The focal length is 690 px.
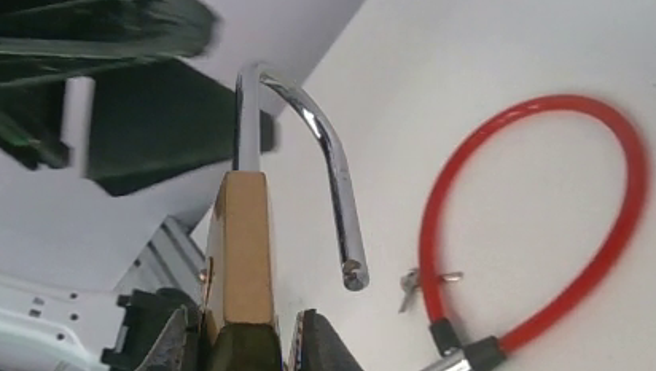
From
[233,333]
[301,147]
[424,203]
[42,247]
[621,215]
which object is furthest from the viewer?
[42,247]

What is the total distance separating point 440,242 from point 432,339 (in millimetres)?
84

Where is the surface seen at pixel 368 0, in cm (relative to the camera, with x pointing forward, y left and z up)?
(81.8, -4.4, 21.0)

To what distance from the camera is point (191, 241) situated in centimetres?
81.5

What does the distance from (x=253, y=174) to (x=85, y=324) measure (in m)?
0.425

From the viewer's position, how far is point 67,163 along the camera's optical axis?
27.2 cm

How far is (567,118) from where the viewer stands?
0.550m

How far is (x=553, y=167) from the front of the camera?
0.535 meters

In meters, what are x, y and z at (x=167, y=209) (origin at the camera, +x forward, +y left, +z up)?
(0.876, 0.208, -0.031)

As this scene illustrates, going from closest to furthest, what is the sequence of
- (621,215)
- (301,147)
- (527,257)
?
(621,215) → (527,257) → (301,147)

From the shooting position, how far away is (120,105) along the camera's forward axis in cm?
27.0

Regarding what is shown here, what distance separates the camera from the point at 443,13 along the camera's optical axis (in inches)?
28.12

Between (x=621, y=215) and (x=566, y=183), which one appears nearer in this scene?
(x=621, y=215)

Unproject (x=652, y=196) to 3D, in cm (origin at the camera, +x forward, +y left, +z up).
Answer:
(47.3, -21.2, -0.9)

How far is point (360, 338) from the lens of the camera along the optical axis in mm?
571

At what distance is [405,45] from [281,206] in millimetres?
209

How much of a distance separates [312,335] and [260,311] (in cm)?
1.6

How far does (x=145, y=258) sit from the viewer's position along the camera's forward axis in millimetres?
867

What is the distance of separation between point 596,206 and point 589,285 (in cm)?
6.2

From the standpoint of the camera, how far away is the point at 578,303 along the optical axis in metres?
0.464

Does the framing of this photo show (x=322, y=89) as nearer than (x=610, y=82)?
No

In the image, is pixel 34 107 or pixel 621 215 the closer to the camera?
pixel 34 107

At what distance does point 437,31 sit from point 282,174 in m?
0.217
